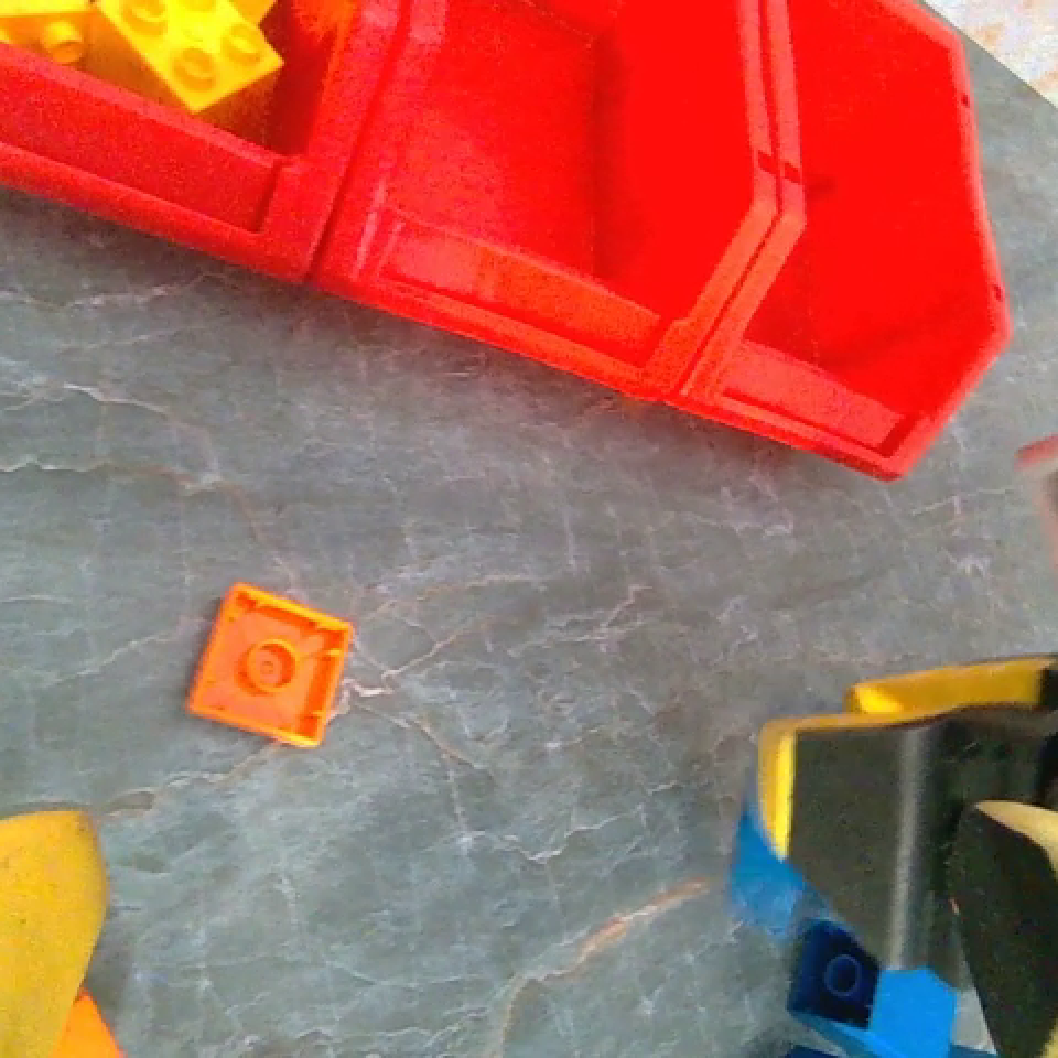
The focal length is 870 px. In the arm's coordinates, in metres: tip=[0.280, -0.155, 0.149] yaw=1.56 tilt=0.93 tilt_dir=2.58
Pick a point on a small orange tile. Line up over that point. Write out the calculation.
Small orange tile: at (272, 662)
Where the gripper would land: (195, 828)
Gap right in the image ≈ 0.014 m
Gap up in the image ≈ 0.039 m
Image right, in the arm's axes = (cos(yaw), sin(yaw)) = (cos(1.56), sin(1.56)) = (0.011, 1.000)
Image up, in the arm's axes = (-sin(yaw), cos(yaw)) = (-1.000, 0.011)
Move = gap right × image right + gap up × image up = 0.014 × (0.011, 1.000) + 0.039 × (-1.000, 0.011) = (-0.039, 0.014) m
Target = tip + move = (0.280, -0.155) + (-0.039, 0.014) = (0.241, -0.141) m
Length of the move = √((-0.039)² + 0.014²) = 0.041 m
Already lined up (within 0.02 m)? 0.041 ≥ 0.02, so no
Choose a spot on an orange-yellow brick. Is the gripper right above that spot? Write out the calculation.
Orange-yellow brick: at (195, 56)
Where the gripper would land: (195, 828)
Gap right in the image ≈ -0.028 m
Gap up in the image ≈ 0.176 m
Image right, in the arm's axes = (cos(yaw), sin(yaw)) = (cos(1.56), sin(1.56)) = (0.011, 1.000)
Image up, in the arm's axes = (-sin(yaw), cos(yaw)) = (-1.000, 0.011)
Move = gap right × image right + gap up × image up = -0.028 × (0.011, 1.000) + 0.176 × (-1.000, 0.011) = (-0.176, -0.026) m
Target = tip + move = (0.280, -0.155) + (-0.176, -0.026) = (0.104, -0.181) m
Length of the move = √((-0.176)² + (-0.026)²) = 0.178 m
Lined up (within 0.02 m)? 0.178 ≥ 0.02, so no
